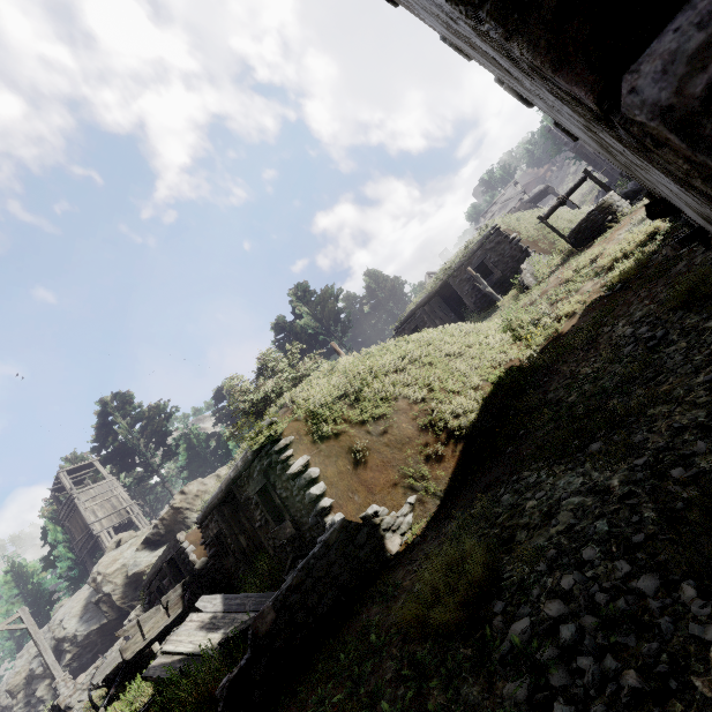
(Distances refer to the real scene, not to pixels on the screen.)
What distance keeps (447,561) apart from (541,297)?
34.1ft

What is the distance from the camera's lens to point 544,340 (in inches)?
348

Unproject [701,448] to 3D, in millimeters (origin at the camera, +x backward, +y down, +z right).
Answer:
(-3045, 771, 2878)

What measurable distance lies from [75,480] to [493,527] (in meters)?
37.8

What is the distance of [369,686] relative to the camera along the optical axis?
3.34 meters

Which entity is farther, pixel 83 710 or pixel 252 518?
pixel 83 710

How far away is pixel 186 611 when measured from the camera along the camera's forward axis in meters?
11.2

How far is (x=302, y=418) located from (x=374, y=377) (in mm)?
1981

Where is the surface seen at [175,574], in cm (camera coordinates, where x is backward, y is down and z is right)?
(-1520, 893, -735)

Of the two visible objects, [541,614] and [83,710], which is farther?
[83,710]

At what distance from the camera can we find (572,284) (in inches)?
411

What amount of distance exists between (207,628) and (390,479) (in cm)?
421

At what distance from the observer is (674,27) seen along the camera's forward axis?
701mm

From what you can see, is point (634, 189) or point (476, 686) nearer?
point (476, 686)

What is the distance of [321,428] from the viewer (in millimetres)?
6916

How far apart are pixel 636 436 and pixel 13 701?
115ft

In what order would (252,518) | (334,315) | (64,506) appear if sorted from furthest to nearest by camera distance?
(334,315)
(64,506)
(252,518)

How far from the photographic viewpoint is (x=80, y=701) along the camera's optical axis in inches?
535

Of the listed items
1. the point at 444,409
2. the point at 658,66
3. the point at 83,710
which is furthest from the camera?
the point at 83,710

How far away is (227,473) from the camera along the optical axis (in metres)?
10.1

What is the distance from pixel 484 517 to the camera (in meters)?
4.58

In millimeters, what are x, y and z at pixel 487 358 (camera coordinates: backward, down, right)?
(-8979, 61, 3219)

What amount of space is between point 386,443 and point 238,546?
22.4ft
